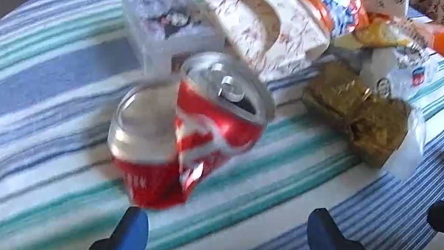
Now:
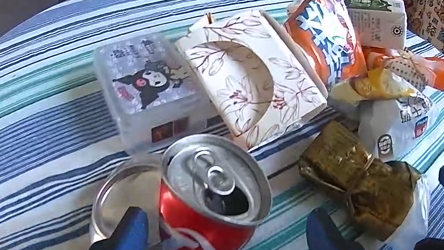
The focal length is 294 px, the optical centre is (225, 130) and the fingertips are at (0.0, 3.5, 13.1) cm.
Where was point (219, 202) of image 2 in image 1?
[230, 104]
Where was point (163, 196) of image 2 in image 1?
[181, 91]
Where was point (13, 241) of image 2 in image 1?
[34, 152]
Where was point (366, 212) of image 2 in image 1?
[364, 138]
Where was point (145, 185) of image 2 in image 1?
[164, 97]
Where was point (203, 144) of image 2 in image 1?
[218, 57]
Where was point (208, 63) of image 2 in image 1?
[224, 6]
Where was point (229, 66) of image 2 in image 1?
[242, 9]
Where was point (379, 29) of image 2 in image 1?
out of view
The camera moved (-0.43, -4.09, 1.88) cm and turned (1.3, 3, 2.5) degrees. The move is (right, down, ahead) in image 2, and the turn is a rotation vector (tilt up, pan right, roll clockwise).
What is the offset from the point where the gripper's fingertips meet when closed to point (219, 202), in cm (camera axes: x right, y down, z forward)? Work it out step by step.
Same point in image 1: (230, 104)
Lens distortion: small
Corrected for the turn = (230, 104) rotated by (-1.3, -3, -2.5) degrees = (214, 111)
Disparity in y = 111 - 202 = -91 px
Pixels from centre = 111 - 130 = -19 px
Depth = (focal length × move down - pixels from centre × move ahead) / disparity = (294 × (-4.09) - (-19) × 1.88) / (-91) = (-1202.46 - (-35.72)) / (-91) = -1166.74 / (-91) = 12.8 cm
Right of the camera = (x - centre x) × depth / focal length = (219 - 225) × 12.8 / 294 = -0.3 cm
Down from the camera = (y - centre y) × depth / focal length = (202 - 130) × 12.8 / 294 = 3.1 cm
From the fingertips = (right, down, depth) - fingertips = (-0.3, 3.1, 12.8) - (0.0, 3.5, 13.1) = (-0.3, -0.4, -0.3) cm
Between the fingers? yes
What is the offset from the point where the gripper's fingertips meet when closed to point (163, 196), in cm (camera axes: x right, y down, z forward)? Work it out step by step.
Same point in image 1: (181, 91)
Lens distortion: small
Corrected for the turn = (181, 91) rotated by (-1.3, -3, -2.5) degrees = (164, 100)
Disparity in y = 100 - 196 = -96 px
Pixels from centre = 100 - 130 = -30 px
Depth = (focal length × move down - pixels from centre × move ahead) / disparity = (294 × (-4.09) - (-30) × 1.88) / (-96) = (-1202.46 - (-56.4)) / (-96) = -1146.06 / (-96) = 11.9 cm
Right of the camera = (x - centre x) × depth / focal length = (163 - 225) × 11.9 / 294 = -2.5 cm
Down from the camera = (y - centre y) × depth / focal length = (196 - 130) × 11.9 / 294 = 2.7 cm
From the fingertips = (right, down, depth) - fingertips = (-2.5, 2.7, 11.9) - (0.0, 3.5, 13.1) = (-2.5, -0.8, -1.2) cm
Between the fingers? maybe
